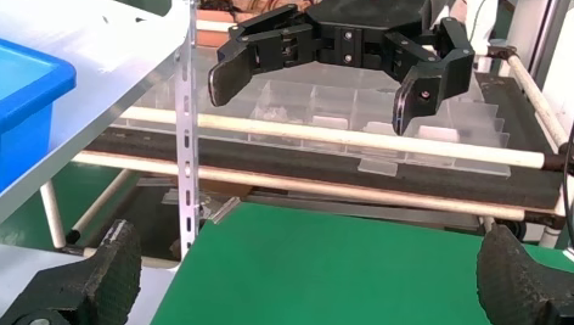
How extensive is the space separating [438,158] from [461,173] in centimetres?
5.2

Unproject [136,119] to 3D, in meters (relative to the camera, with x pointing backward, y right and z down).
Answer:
(-1.119, -0.315, -0.087)

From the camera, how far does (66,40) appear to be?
0.572m

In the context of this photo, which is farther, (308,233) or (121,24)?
(308,233)

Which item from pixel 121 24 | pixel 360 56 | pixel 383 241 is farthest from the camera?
pixel 383 241

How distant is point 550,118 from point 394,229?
0.551 meters

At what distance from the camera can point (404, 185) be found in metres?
1.020

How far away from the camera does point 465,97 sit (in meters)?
1.293

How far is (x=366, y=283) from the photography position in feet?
2.347

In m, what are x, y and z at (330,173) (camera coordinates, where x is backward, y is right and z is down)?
(-1.051, 0.085, 0.024)

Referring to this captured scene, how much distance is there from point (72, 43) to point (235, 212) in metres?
0.373

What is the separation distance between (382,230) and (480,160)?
0.874 ft

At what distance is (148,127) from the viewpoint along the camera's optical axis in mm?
1122

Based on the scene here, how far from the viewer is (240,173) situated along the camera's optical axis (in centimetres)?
107.8

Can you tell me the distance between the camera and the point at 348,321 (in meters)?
0.651

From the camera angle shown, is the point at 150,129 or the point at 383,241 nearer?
the point at 383,241

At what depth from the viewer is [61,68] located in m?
0.364

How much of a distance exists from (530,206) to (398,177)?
0.247 metres

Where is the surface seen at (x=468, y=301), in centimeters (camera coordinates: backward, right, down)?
(-69.8, 24.5, 18.7)

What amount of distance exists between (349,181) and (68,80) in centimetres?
73.3

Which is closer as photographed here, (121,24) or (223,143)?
(121,24)

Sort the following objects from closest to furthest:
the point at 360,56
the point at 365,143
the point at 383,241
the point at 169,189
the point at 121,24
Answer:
1. the point at 360,56
2. the point at 121,24
3. the point at 383,241
4. the point at 365,143
5. the point at 169,189

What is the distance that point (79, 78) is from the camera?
50.6cm
